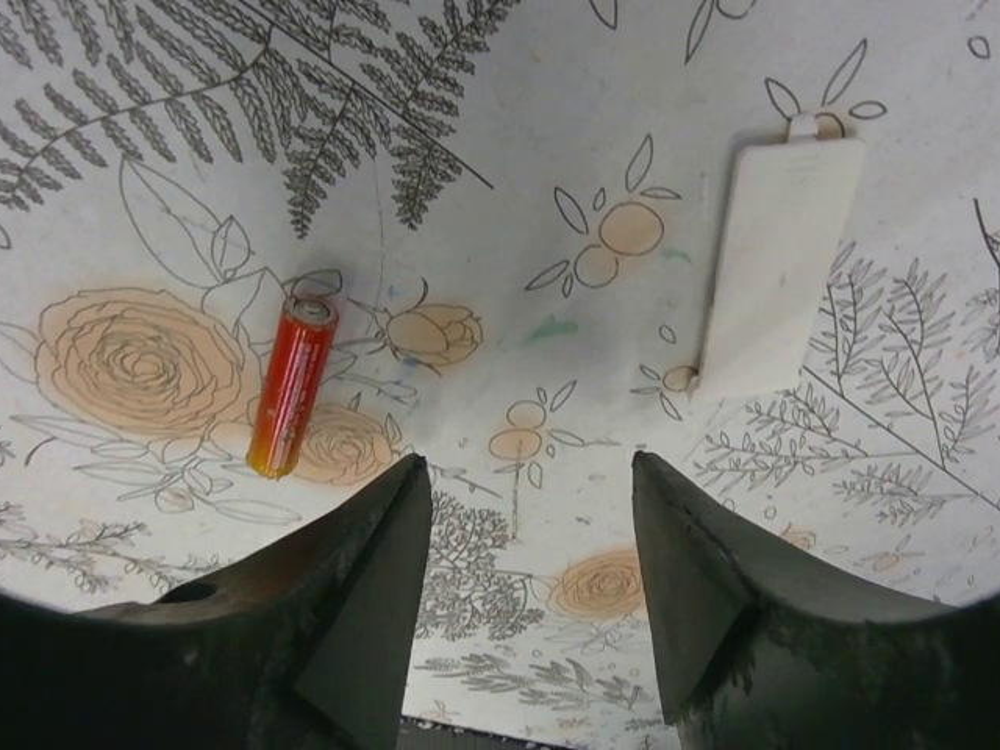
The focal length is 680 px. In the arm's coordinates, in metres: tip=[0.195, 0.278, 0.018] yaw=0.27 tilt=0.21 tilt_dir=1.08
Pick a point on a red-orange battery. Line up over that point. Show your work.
Red-orange battery: at (310, 319)
Spot straight below the gripper: (523, 423)
Offset right in the picture: about -0.041 m
Offset up in the picture: about 0.036 m
Picture right, in the arm's axes = (cos(yaw), sin(yaw)) = (cos(0.27), sin(0.27)) = (0.964, 0.267)
Picture up, in the arm's axes = (-sin(yaw), cos(yaw)) = (-0.267, 0.964)
Move = offset right * picture right + offset up * picture up = -0.041 * (0.964, 0.267) + 0.036 * (-0.267, 0.964) = (-0.049, 0.024) m
Target = tip + move = (0.195, 0.278) + (-0.049, 0.024) = (0.146, 0.302) m
Distance to move = sqrt((-0.049)^2 + 0.024^2) = 0.055 m
Lined up to begin with (within 0.02 m)? 0.055 >= 0.02, so no
